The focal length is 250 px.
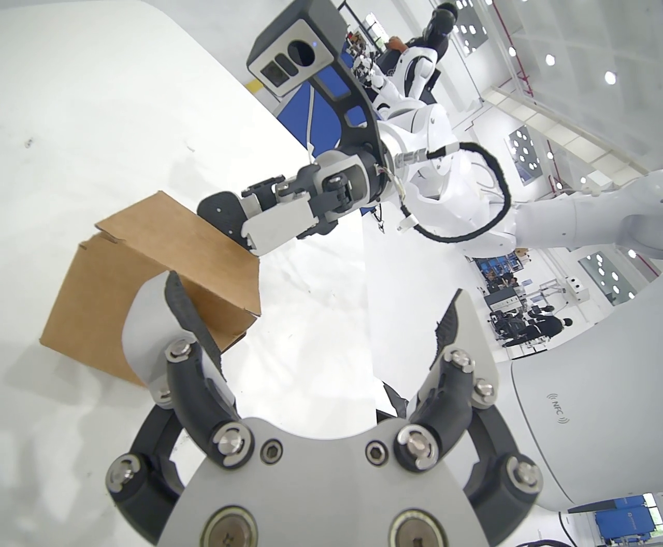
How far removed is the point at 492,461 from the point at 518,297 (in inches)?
275.46

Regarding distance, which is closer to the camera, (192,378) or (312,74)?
(192,378)

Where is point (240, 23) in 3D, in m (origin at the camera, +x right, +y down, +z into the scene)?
(-0.970, -3.048, 2.729)

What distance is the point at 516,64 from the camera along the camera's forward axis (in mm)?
5468

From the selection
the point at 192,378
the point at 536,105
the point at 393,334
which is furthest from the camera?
the point at 536,105

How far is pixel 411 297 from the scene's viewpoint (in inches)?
113.22

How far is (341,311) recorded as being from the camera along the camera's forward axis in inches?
15.32

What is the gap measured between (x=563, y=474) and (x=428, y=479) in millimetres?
409

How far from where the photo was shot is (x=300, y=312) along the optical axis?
320mm

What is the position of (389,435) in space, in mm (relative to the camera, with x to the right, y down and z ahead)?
(17, 39, 60)

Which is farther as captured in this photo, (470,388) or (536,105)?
(536,105)

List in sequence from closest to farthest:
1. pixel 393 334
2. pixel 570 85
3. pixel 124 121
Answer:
pixel 124 121 → pixel 393 334 → pixel 570 85

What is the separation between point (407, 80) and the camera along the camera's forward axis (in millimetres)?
1830

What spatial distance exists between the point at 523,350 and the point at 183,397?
6536 millimetres

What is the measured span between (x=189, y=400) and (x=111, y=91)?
1.201 ft

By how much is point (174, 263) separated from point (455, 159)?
1.039 ft

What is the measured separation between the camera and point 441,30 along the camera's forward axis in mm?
1663

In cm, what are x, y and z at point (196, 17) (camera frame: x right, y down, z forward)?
(-113.1, -236.0, 202.6)

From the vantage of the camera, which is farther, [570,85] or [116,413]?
[570,85]

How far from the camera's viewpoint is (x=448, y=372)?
7.8cm

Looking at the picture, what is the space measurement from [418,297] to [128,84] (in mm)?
3150

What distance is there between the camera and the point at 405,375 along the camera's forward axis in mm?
1995

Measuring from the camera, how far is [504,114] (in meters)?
5.91
